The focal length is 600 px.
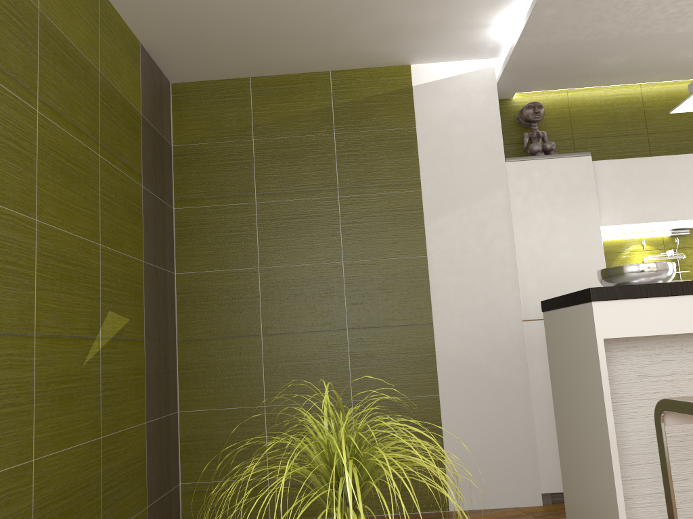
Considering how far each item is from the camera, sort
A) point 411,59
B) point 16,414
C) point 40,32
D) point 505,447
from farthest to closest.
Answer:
point 411,59 → point 505,447 → point 40,32 → point 16,414

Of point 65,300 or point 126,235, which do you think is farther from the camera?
point 126,235

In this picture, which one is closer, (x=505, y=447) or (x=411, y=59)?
(x=505, y=447)

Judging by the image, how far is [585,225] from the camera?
368 cm

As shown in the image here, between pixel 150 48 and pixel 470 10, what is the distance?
5.98 ft

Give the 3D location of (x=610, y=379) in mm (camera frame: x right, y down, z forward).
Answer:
(1070, 488, 2436)

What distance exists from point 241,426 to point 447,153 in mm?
2100

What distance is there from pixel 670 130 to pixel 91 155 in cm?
378

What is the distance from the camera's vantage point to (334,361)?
3.61m

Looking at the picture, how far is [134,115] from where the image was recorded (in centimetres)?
322

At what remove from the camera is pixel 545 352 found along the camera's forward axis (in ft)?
11.7

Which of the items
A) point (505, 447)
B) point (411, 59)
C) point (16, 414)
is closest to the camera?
point (16, 414)

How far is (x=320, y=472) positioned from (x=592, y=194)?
10.1 ft

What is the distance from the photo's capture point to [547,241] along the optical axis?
3.68 metres

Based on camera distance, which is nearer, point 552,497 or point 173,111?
point 552,497

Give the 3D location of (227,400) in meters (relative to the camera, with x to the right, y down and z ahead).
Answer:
(-0.71, 0.85, 3.60)

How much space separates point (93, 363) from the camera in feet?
8.33

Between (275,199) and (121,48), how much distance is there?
121 cm

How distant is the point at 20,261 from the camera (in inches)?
80.7

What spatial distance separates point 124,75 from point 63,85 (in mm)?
716

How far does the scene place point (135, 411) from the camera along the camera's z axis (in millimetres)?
2943

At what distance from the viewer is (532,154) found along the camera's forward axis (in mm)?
3988

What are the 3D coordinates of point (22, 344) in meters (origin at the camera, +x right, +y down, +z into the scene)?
(-1.09, 0.29, 2.03)
